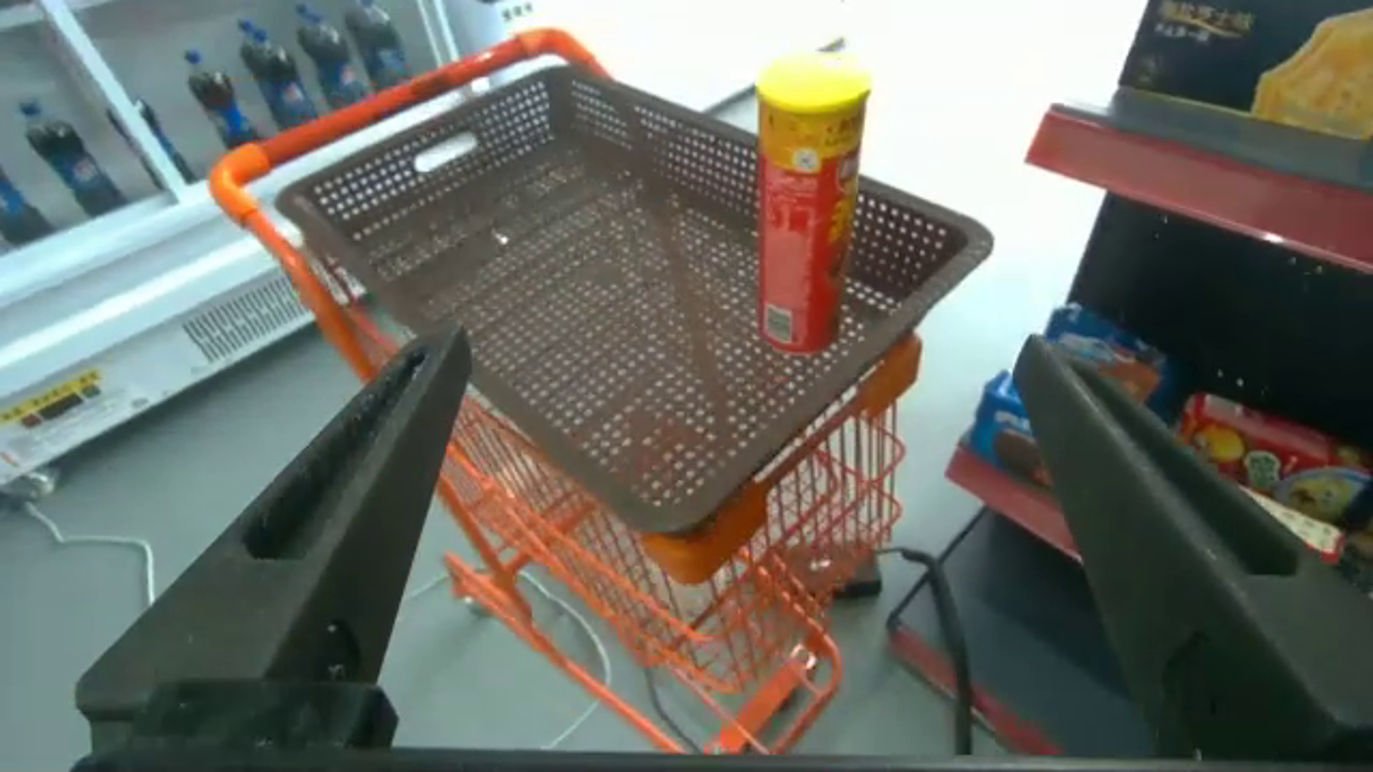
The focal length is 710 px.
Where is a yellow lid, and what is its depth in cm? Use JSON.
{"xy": [812, 82], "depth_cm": 41.9}
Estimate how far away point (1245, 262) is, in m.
0.662
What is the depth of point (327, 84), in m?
1.480
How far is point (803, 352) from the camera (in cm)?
55.8
